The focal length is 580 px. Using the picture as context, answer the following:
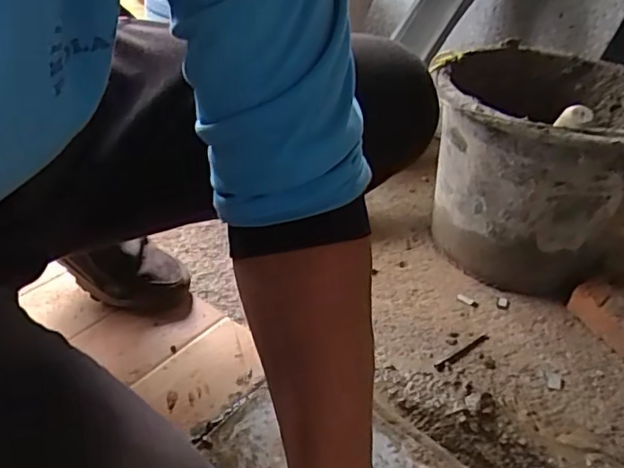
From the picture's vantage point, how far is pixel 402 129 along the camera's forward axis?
52.6 centimetres

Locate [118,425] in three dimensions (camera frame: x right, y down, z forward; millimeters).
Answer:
(-92, 91, 267)

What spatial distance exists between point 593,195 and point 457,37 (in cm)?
58.4

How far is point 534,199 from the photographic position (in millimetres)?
743

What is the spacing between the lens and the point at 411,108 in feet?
1.70

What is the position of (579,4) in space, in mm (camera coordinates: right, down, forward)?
(483, -415, 1087)

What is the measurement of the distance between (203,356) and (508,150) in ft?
1.45

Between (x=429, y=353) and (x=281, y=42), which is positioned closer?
(x=281, y=42)

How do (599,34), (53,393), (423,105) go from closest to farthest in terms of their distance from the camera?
(53,393) → (423,105) → (599,34)

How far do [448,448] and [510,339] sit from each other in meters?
0.22

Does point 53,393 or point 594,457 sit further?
point 594,457

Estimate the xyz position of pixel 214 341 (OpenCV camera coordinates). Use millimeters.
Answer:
(-113, 125, 660)

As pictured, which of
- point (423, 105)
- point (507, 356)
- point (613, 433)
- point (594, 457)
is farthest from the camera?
point (507, 356)

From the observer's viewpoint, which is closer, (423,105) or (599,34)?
(423,105)

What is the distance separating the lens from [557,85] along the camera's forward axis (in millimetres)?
924

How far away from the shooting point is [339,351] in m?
0.35

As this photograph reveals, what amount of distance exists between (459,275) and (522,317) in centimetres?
10.3

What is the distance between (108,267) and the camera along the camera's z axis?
64.9cm

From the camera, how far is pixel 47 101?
257 millimetres

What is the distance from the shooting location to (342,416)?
0.34 metres

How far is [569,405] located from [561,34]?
721 millimetres

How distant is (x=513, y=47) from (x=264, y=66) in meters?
0.71

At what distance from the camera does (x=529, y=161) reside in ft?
2.35
